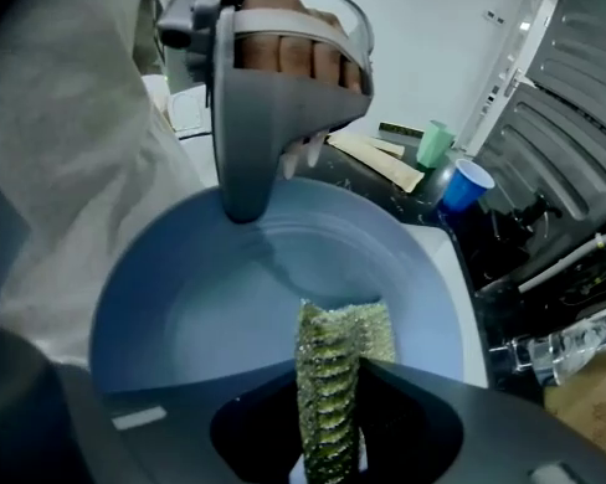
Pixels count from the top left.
- What's the distance to the blue cup seen at column 471, row 186 from the camera position?
A: 0.439 m
B: 0.307 m
C: 0.215 m
D: 0.150 m
- C
- What is the distance between the camera and point column 488, row 153?
A: 0.913 m
B: 1.917 m
C: 0.434 m
- C
- What depth would a depth sensor at the camera report for the green cup seen at column 435, row 143?
A: 0.526 m
B: 0.171 m
C: 0.097 m
D: 0.299 m
- D
- Point column 421, row 215 — depth?
A: 0.151 m
B: 0.819 m
C: 0.466 m
D: 0.265 m
- D
- the depth at point column 287, row 222?
A: 0.283 m
B: 0.606 m
C: 1.295 m
D: 0.132 m
- D
- Which is the far one, point column 437, row 236 or point column 451, row 124?
A: point column 437, row 236
B: point column 451, row 124
- B
- Check whether the distance from the camera to point column 447, row 262 is below 0.1 m.
A: No
B: Yes
- A
